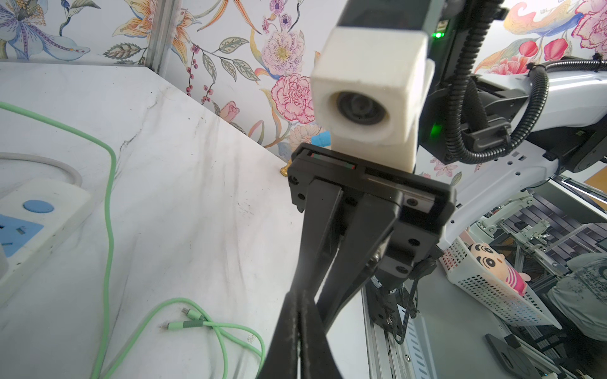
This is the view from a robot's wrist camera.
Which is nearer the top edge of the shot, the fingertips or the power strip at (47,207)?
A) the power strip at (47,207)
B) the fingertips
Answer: A
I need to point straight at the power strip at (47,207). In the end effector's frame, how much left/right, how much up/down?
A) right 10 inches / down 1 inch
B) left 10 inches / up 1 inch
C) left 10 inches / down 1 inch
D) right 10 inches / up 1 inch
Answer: C
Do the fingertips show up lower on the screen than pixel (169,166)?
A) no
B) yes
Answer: B
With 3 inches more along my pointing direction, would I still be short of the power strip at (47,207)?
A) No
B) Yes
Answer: B
